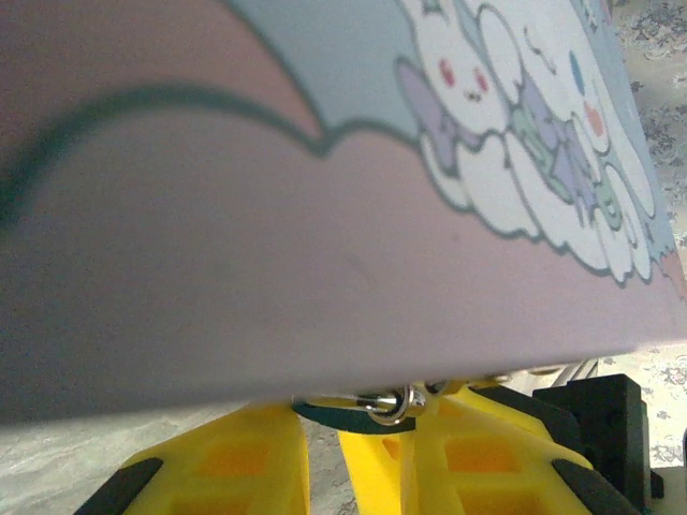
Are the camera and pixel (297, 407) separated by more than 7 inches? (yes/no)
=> no
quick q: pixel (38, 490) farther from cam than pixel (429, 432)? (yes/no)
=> yes
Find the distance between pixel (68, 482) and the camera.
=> 5 inches
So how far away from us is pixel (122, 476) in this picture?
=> 2 inches
